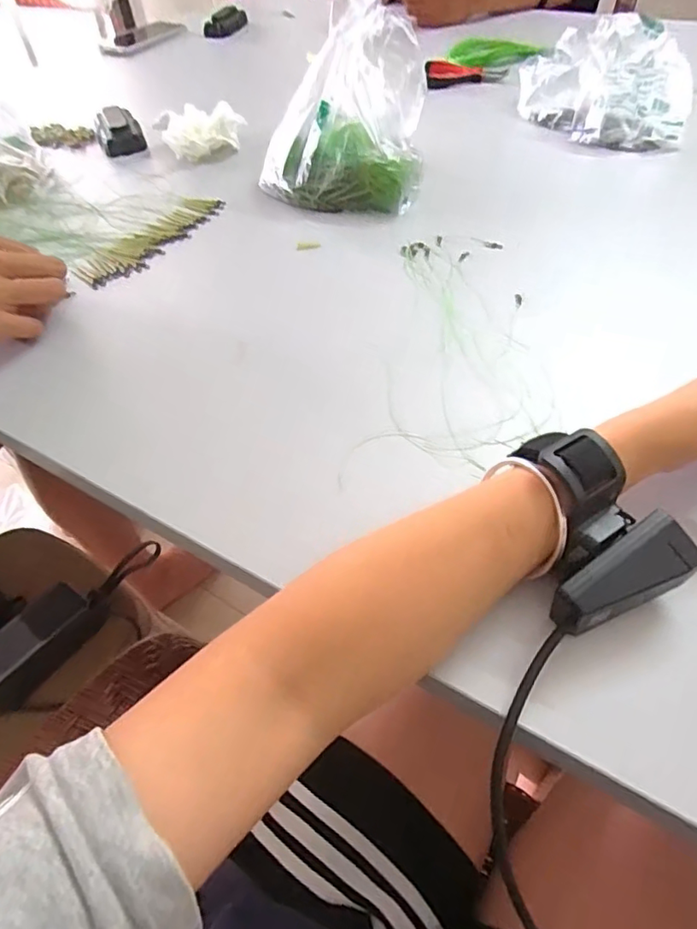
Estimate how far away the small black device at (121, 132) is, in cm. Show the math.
Opposite edges: (115, 105), (115, 158)
Actual span ≈ 6.7 cm
Apparent span = 158 − 105 = 53 px
Focal length ≈ 550 px
Depth = focal length × actual span / apparent span = 550 × 6.7 / 53 = 69.5 cm
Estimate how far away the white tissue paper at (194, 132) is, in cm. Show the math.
Opposite edges: (152, 125), (246, 125)
Actual span ≈ 11.3 cm
Apparent span = 246 − 152 = 94 px
Depth = focal length × actual span / apparent span = 550 × 11.3 / 94 = 66.1 cm
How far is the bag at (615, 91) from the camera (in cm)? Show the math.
Opposite edges: (519, 82), (692, 82)
Actual span ≈ 19.8 cm
Apparent span = 692 − 519 = 173 px
Depth = focal length × actual span / apparent span = 550 × 19.8 / 173 = 62.9 cm
